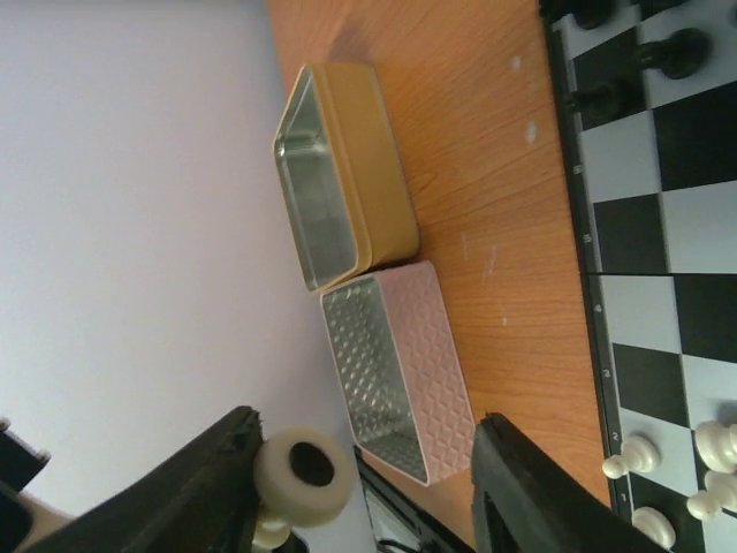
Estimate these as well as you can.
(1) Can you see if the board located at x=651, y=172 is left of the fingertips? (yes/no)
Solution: No.
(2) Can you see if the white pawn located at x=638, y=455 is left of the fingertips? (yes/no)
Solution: No.
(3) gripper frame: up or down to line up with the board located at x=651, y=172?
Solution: Up.
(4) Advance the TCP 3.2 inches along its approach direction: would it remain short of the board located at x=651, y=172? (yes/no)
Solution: Yes.
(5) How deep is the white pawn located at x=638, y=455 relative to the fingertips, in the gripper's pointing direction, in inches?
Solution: Approx. 3 inches.
